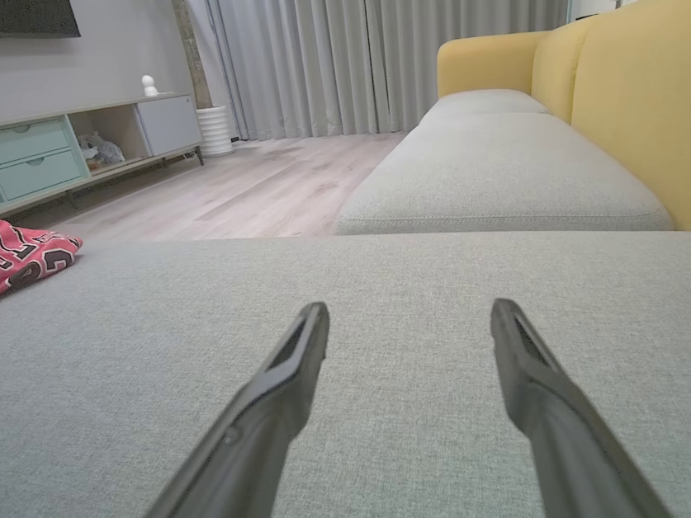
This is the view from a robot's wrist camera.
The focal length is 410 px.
sensor-to-surface at column 683, row 212 distance (centimeters): 56.2
sensor-to-surface at column 56, row 96 distance (centimeters): 252.5
sensor-to-surface at column 141, row 253 distance (centimeters): 53.9
sensor-to-surface at column 120, row 214 distance (centimeters): 222.6
